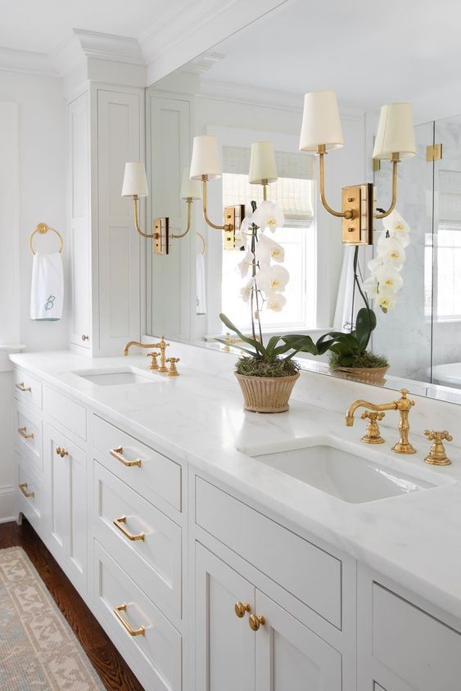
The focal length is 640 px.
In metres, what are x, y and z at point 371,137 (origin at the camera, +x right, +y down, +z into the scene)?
(0.39, -0.57, 1.76)

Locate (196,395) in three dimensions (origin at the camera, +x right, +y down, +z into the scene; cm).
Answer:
(-12, 18, 231)

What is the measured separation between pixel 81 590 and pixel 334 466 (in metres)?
1.32

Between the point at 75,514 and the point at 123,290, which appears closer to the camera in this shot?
the point at 75,514

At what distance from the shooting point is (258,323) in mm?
2227

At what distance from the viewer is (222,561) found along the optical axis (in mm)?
1426

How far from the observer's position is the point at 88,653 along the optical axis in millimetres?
2230

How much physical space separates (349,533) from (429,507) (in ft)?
0.72

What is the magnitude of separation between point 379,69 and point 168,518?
133 cm

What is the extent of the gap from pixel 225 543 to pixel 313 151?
119cm

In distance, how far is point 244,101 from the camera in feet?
7.88

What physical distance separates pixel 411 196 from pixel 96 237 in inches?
76.1

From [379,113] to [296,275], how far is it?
0.62 metres

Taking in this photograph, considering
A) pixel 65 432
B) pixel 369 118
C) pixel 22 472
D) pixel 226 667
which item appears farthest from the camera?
pixel 22 472

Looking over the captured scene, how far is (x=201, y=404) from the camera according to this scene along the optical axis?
216 cm

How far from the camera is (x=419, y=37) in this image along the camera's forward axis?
1.62 meters

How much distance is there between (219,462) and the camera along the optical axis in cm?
144

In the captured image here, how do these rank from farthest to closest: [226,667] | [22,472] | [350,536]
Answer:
[22,472] → [226,667] → [350,536]

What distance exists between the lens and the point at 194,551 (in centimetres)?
156

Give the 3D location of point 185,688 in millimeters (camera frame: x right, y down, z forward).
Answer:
(-115, 876, 1646)

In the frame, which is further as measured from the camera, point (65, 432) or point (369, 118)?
point (65, 432)

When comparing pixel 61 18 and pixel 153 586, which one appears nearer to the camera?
pixel 153 586

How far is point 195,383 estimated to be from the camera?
8.43 feet
